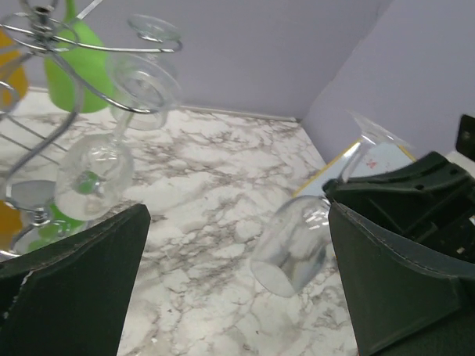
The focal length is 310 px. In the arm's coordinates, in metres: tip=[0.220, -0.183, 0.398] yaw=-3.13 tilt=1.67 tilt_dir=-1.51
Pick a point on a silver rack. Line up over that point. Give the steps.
Silver rack: pixel (39, 42)
Spot straight below the gripper: below the picture
Gap right in the picture ≈ -0.166 m
Gap up in the picture ≈ 0.173 m
Picture right, in the arm's axes = (cos(yaw), sin(yaw)) = (cos(-3.13), sin(-3.13)) = (-1.000, -0.012)
Picture up, in the arm's axes = (-sin(yaw), cos(yaw)) = (0.012, -1.000)
Move = gap right · picture right + gap up · picture up = -0.166 · (-1.000, -0.012) + 0.173 · (0.012, -1.000) = (0.168, -0.171) m
Goal = tip + move = (0.220, -0.183) + (0.168, -0.171) = (0.388, -0.354) m
Length of the move = √(0.168² + (-0.171)²) = 0.240 m
Lined up before the move (within 0.02 m)? 0.240 ≥ 0.02, so no
